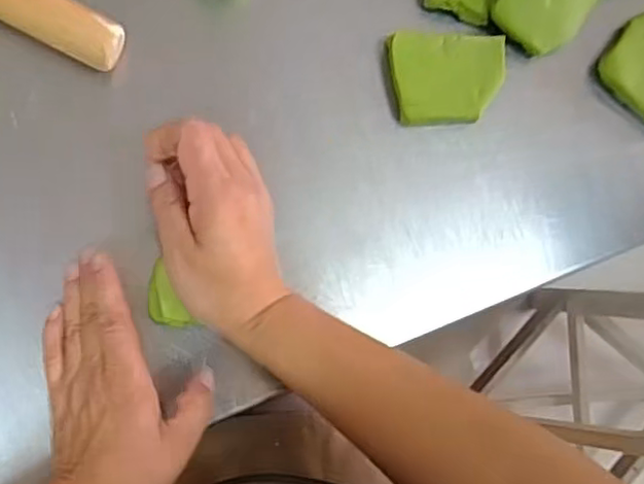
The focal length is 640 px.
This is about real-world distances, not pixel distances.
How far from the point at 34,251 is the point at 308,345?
0.20 m

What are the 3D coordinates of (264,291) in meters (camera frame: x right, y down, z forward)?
(-0.035, 0.030, 0.377)

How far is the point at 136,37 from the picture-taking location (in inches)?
17.90

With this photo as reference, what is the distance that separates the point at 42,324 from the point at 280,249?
167mm

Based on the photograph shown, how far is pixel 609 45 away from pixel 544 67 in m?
0.05

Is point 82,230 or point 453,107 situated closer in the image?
point 82,230

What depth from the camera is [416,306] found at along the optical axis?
0.46 metres

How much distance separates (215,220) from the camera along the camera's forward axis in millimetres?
362

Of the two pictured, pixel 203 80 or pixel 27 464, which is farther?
pixel 203 80

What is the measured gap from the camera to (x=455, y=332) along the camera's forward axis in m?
1.40

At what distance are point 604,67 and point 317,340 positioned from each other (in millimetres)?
314

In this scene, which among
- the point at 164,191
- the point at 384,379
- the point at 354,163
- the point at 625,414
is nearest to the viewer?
the point at 384,379

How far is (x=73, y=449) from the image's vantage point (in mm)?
349

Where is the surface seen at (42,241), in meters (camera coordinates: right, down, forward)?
(-0.186, -0.001, 0.411)

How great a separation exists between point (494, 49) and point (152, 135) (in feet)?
0.82

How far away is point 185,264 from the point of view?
0.36 metres

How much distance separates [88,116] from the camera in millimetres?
438

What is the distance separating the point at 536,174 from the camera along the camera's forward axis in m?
0.50

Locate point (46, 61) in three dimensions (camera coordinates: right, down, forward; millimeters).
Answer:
(-185, -119, 432)

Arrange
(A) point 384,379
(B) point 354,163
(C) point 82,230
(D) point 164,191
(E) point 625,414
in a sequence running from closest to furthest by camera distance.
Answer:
(A) point 384,379
(D) point 164,191
(C) point 82,230
(B) point 354,163
(E) point 625,414

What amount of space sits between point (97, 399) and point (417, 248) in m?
0.24

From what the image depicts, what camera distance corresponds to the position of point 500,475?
303 mm

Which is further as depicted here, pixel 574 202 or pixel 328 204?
pixel 574 202
